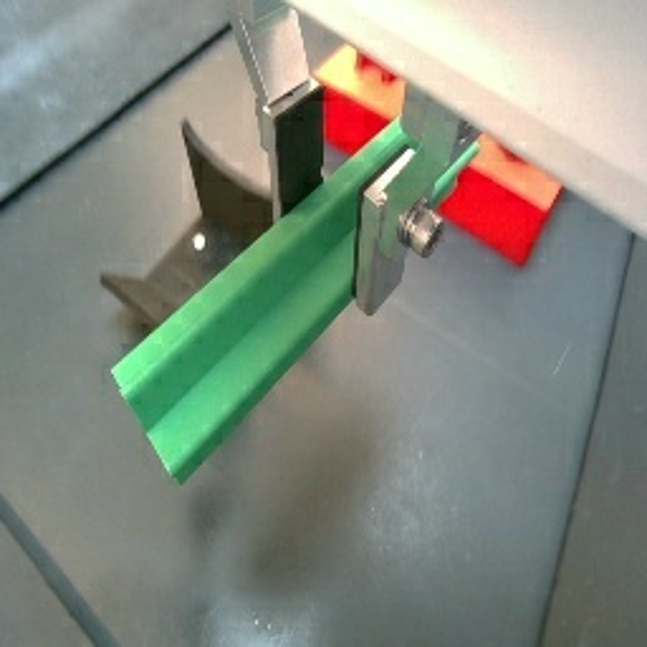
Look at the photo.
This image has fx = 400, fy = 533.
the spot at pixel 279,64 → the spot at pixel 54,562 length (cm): 25
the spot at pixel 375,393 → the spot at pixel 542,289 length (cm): 16
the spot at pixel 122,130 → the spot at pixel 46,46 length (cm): 9
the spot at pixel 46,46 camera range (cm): 40
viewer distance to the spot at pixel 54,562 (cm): 23
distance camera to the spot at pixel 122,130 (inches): 17
